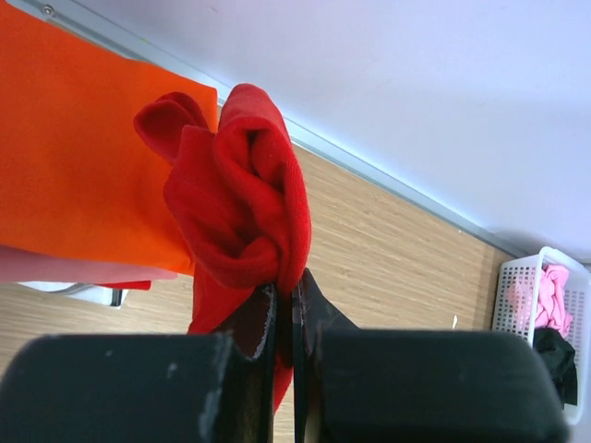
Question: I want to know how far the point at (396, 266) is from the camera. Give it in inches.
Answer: 26.1 inches.

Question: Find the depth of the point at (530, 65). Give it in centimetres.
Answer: 34.4 centimetres.

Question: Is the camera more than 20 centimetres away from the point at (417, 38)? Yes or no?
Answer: Yes.

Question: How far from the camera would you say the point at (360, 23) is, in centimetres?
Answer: 34.8 centimetres.

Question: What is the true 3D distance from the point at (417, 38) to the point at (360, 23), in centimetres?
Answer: 5.7 centimetres.

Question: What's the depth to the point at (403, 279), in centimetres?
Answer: 67.1 centimetres.

